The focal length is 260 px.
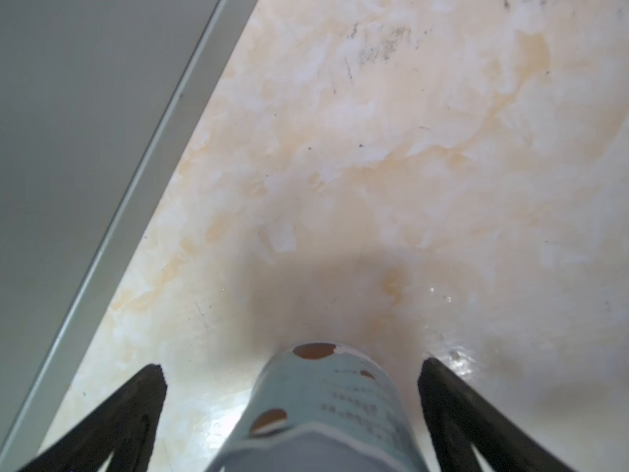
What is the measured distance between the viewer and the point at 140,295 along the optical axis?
0.442 feet

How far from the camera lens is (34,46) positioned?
6.4cm

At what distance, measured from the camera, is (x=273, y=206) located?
5.14 inches

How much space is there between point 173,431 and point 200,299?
0.063 meters

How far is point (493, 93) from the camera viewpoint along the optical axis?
12.4cm

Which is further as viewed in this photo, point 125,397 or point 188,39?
point 188,39

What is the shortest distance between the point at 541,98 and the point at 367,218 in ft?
0.290

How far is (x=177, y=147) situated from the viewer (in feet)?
0.426

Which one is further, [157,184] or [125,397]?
[157,184]

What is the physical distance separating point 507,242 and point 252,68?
143 mm

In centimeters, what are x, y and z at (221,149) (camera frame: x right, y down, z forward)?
(-4.9, -4.3, 13.3)

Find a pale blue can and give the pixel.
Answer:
(324, 408)

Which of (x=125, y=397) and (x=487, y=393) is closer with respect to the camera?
(x=125, y=397)

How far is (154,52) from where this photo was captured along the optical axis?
3.85 inches

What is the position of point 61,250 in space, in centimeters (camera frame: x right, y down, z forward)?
(-10.4, 0.6, 10.0)

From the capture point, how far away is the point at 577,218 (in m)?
0.120

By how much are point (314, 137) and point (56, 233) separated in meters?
0.116

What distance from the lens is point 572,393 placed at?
4.69 inches
